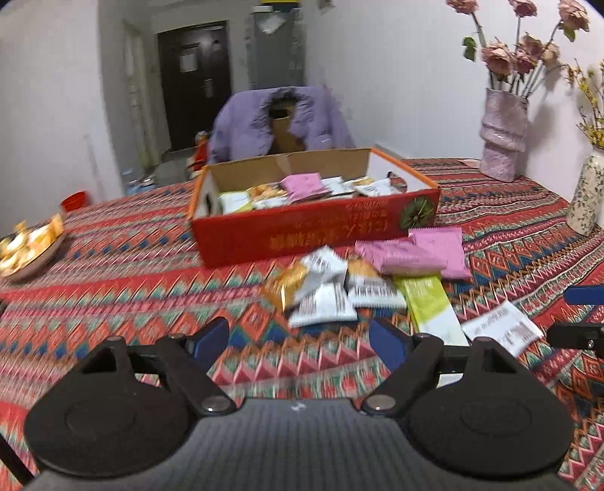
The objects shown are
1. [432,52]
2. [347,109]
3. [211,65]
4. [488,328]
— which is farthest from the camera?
[211,65]

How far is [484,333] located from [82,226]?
2.264 ft

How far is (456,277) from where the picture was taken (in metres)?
0.282

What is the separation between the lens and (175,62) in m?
3.378

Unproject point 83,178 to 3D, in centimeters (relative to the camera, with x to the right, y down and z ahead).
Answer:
(-212.5, -71.9, 210.0)

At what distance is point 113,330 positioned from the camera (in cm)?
24.7

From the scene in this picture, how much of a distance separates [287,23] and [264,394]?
312.5 cm

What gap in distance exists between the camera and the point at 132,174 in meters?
2.550

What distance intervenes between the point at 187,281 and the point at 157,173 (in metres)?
3.604

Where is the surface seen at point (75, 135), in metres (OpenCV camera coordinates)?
(-2.108, -1.094, 1.844)

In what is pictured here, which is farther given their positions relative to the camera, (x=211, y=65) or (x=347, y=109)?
(x=211, y=65)

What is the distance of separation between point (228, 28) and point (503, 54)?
4.530 m

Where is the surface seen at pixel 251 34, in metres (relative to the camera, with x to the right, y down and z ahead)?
(-0.491, -2.183, 2.190)

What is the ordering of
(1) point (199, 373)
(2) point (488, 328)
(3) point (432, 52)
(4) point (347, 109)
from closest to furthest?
(1) point (199, 373), (2) point (488, 328), (3) point (432, 52), (4) point (347, 109)

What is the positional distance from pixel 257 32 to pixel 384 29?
5.751ft

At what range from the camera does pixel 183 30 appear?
3.090 metres

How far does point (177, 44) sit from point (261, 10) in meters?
2.073

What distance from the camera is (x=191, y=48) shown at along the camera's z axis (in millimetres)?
3327

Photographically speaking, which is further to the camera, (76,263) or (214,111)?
(214,111)

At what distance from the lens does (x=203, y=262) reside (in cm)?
32.4

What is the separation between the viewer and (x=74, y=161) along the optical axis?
6.468 ft

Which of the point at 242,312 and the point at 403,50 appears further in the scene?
the point at 403,50

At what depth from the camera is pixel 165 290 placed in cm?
30.0
